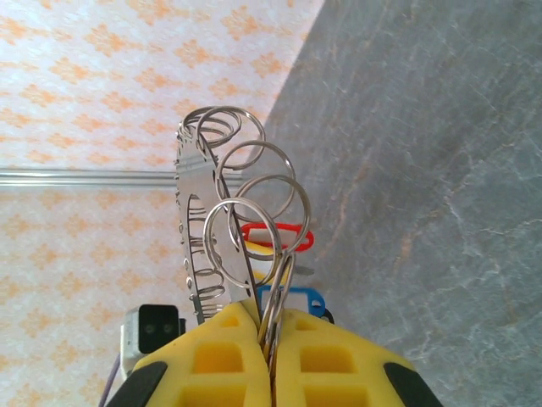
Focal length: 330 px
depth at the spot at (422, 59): 27.5 cm
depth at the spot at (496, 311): 21.4 cm
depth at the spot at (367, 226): 35.1 cm
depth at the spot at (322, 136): 44.6 cm
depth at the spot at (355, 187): 37.2 cm
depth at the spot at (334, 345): 7.1 cm
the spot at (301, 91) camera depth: 51.4 cm
